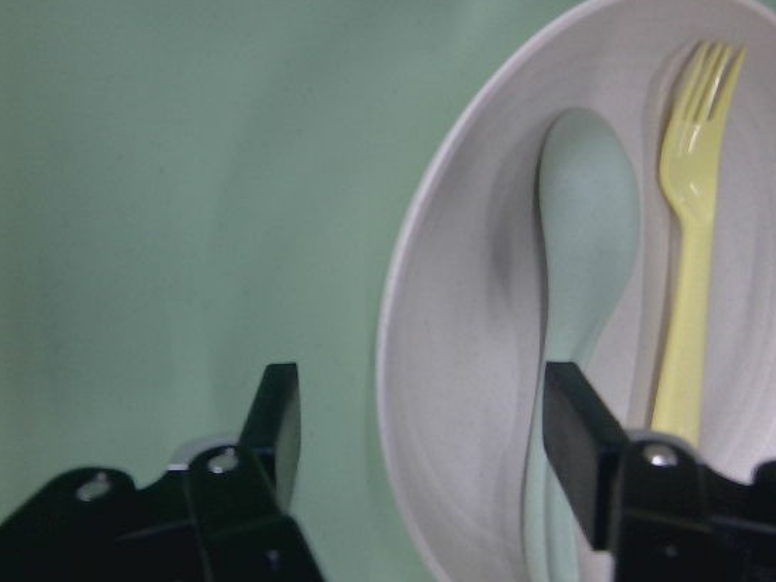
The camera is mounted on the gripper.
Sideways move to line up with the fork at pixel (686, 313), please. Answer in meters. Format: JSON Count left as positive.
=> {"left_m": -0.09}
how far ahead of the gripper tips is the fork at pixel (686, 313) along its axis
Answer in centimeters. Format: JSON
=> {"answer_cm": 7}
